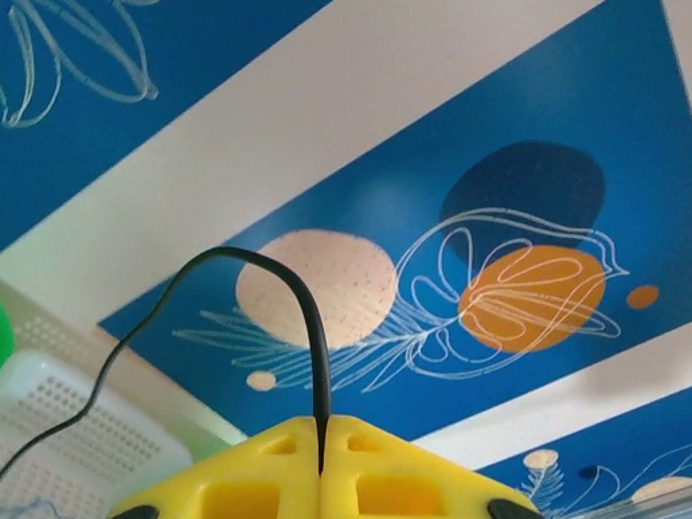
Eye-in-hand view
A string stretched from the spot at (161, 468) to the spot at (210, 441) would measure 9.7 centimeters.
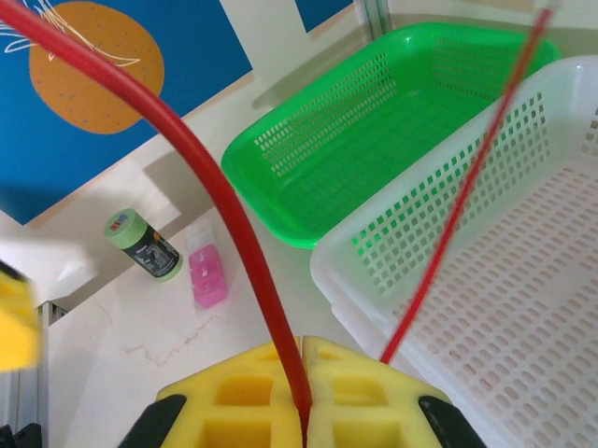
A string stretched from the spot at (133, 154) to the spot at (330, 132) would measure 30.2 centimeters.
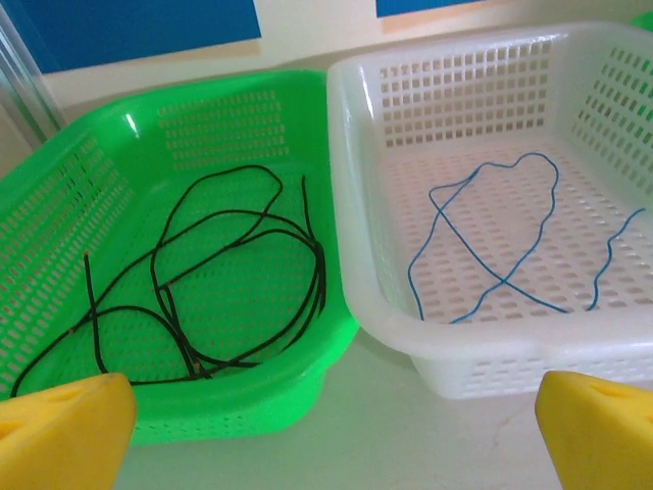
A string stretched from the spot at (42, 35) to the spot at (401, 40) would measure 38.1 centimeters.
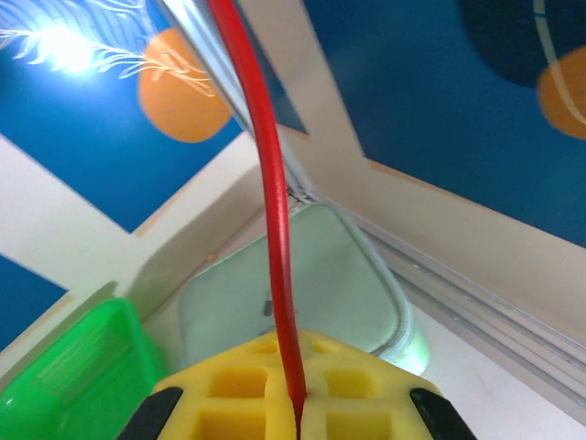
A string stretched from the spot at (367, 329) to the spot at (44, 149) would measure 45.2 centimeters.
